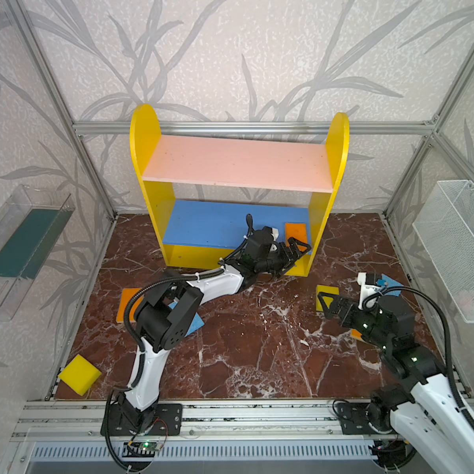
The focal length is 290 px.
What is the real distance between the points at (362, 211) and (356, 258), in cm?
28.1
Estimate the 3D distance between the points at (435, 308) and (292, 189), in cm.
42.0
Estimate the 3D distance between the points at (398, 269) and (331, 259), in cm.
24.2
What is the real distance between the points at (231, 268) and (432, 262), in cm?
59.2
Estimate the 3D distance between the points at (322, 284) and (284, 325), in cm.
21.2
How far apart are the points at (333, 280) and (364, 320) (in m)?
0.363
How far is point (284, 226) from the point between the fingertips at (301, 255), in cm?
13.3
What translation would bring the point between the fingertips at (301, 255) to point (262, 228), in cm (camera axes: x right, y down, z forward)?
-12.1, -8.5, 0.7
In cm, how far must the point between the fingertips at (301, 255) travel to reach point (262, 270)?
16.9
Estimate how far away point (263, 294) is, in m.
0.994
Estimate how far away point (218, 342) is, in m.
0.886
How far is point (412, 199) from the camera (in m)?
1.137
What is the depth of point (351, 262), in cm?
108.2
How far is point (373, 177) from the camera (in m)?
1.159
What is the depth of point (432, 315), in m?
0.993
